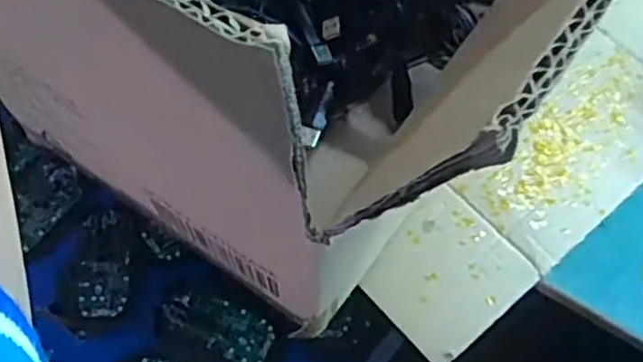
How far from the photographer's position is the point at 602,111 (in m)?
0.487

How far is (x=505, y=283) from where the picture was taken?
43.3 centimetres

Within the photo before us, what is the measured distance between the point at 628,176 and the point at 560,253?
7.4 cm

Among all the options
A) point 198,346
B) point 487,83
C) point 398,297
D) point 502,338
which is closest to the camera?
point 398,297

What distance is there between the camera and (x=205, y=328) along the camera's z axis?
0.573 metres

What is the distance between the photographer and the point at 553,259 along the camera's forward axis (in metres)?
0.442

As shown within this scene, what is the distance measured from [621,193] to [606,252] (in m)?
0.043

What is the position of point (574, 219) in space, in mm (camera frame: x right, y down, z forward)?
(162, 25, 449)

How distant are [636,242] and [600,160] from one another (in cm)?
5.9

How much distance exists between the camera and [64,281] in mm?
588

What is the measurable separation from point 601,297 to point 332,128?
0.201 m

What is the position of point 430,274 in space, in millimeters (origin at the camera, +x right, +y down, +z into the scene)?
(69, 60, 437)

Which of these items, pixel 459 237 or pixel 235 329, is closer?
pixel 459 237

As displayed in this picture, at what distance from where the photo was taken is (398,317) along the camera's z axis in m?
0.426

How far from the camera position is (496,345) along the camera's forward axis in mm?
808

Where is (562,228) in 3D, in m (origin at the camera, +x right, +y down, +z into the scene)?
(0.153, 0.031, 0.445)

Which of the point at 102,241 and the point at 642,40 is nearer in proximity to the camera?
the point at 642,40

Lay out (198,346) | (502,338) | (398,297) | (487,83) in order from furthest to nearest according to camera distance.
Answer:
(502,338)
(198,346)
(487,83)
(398,297)

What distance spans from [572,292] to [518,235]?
47 mm

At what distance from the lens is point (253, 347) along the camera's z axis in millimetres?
583

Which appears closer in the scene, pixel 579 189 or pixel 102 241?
pixel 579 189

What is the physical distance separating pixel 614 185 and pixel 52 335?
0.459 meters

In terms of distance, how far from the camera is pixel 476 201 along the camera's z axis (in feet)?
1.494
